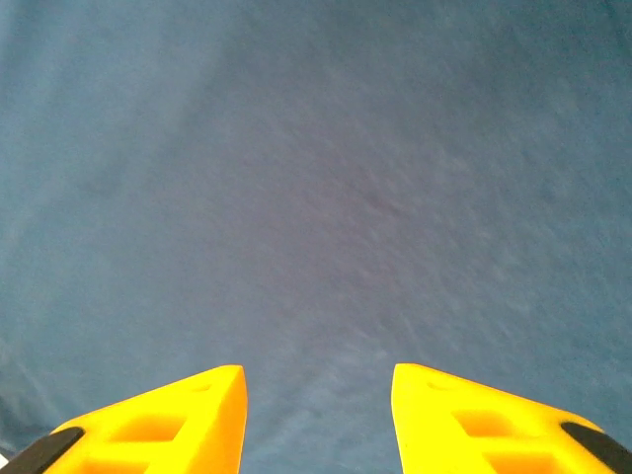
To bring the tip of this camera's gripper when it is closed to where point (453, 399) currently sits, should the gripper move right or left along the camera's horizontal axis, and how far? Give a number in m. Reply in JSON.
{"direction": "right", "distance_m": 0.025}

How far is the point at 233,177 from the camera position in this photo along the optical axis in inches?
7.78

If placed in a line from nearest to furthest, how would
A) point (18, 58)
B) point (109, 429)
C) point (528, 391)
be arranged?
1. point (109, 429)
2. point (528, 391)
3. point (18, 58)

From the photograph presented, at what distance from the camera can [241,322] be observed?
0.225m

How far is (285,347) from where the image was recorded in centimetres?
21.6

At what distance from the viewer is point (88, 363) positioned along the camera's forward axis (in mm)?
308

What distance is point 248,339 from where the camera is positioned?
8.91 inches

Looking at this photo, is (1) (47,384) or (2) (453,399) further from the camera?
(1) (47,384)

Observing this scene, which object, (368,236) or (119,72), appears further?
(119,72)

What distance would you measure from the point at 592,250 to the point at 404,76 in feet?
0.314

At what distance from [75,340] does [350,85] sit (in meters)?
0.289

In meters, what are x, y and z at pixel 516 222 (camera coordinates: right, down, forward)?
(0.079, -0.006, 0.149)

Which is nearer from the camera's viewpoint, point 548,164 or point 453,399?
point 453,399

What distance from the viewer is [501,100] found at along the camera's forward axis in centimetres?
13.9

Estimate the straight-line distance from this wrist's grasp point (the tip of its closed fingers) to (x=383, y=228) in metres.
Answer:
0.094

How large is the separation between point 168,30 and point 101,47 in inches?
1.92

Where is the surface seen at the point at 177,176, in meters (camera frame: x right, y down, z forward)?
(-0.074, -0.034, 0.213)

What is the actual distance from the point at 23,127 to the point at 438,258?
275 millimetres

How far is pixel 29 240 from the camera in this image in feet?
0.957

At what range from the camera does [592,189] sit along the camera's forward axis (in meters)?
0.136

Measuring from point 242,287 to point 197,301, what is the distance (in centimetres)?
3.7

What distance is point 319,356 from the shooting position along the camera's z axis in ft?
0.684

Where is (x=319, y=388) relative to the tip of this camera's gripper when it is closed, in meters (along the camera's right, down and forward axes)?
(0.003, 0.048, 0.122)

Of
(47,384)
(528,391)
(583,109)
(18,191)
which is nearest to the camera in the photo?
(583,109)

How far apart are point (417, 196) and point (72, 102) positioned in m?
0.209

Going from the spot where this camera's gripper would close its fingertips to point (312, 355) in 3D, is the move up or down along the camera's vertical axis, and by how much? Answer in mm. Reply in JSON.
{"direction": "down", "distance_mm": 28}

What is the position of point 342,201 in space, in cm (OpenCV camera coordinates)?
(1.4, -1.7, 17.7)
